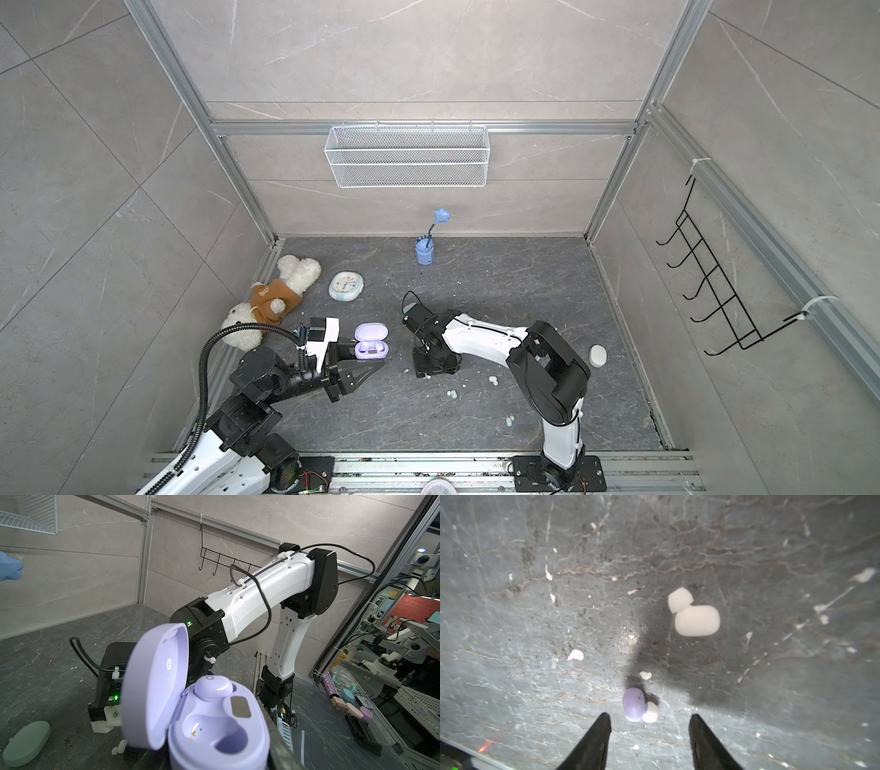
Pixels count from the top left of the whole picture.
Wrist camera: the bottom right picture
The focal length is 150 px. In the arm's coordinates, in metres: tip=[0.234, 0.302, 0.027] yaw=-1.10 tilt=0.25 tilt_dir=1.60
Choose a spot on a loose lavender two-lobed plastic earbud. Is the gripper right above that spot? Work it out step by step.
Loose lavender two-lobed plastic earbud: pixel (634, 704)
Spot straight below the gripper: (654, 700)
Gap right in the picture ≈ -0.011 m
Gap up in the picture ≈ 0.005 m (measured parallel to the ground, though from here the point appears below the landing spot)
Picture right, in the arm's axes = (cos(yaw), sin(yaw)) = (cos(-1.10), sin(-1.10)) = (0.454, -0.891)
Picture up, in the arm's axes = (-sin(yaw), cos(yaw)) = (0.891, 0.454)
Move = gap right * picture right + gap up * picture up = -0.011 * (0.454, -0.891) + 0.005 * (0.891, 0.454) = (-0.001, 0.012) m
Goal = tip + move = (0.234, 0.302) + (-0.001, 0.012) = (0.233, 0.314) m
Distance to move = sqrt((-0.001)^2 + 0.012^2) = 0.012 m
Lined up (within 0.02 m)? 0.012 < 0.02, so yes
